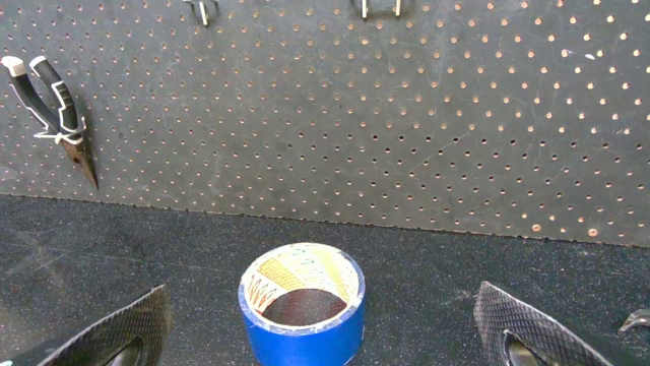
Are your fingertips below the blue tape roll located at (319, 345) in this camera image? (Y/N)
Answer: N
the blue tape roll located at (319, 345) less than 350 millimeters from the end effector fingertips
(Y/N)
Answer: Y
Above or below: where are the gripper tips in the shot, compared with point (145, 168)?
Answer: below
